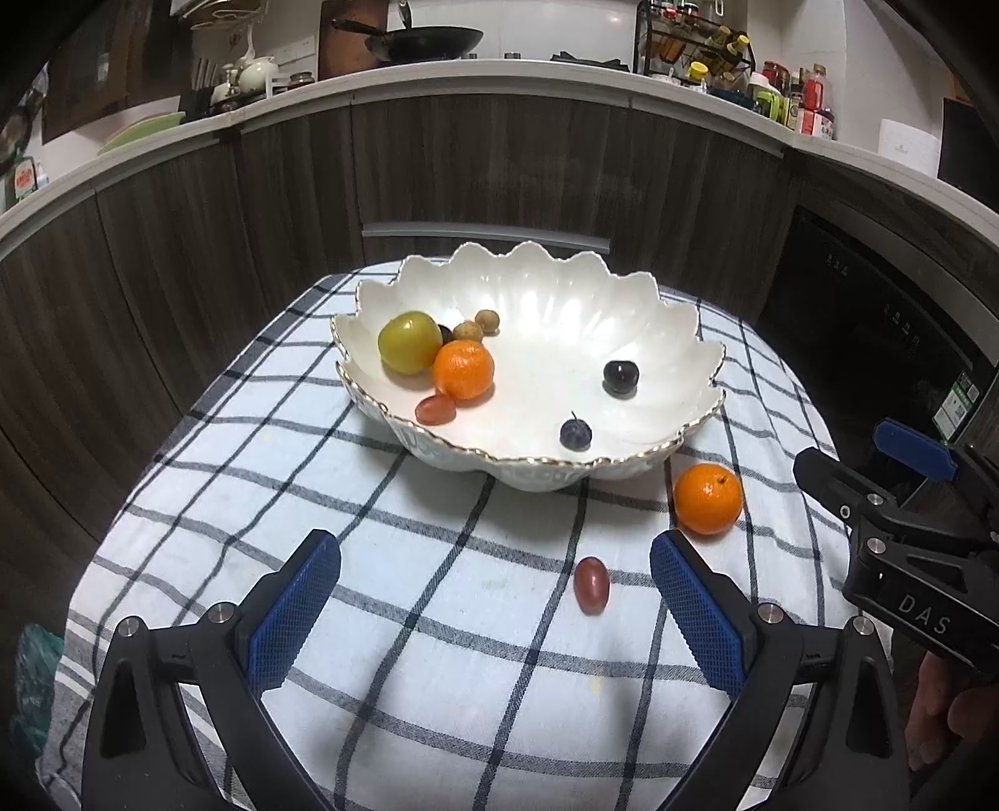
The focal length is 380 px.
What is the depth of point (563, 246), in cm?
77.0
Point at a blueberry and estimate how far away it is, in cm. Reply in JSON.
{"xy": [619, 373], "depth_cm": 28.2}
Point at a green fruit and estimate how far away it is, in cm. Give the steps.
Location: (411, 339)
Endpoints: (381, 357), (439, 328)
Size in the image = √((439 - 381)² + (357 - 328)²) = 65 px
Real size ≈ 4.7 cm
Distance = focal length × real size / size in the image = 380 × 4.7 / 65 = 27.5 cm
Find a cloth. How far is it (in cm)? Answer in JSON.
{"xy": [452, 677], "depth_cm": 15.2}
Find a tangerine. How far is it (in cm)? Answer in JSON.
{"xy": [709, 491], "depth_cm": 19.6}
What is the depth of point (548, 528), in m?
0.22
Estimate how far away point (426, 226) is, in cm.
78.6
